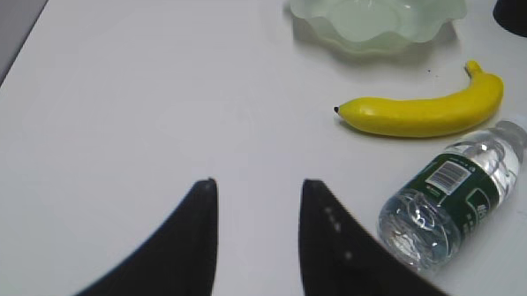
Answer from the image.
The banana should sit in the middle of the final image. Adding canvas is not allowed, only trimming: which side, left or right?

Left.

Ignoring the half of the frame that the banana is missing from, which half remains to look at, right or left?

Right.

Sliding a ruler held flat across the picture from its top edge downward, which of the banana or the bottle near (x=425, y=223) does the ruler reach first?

The banana.

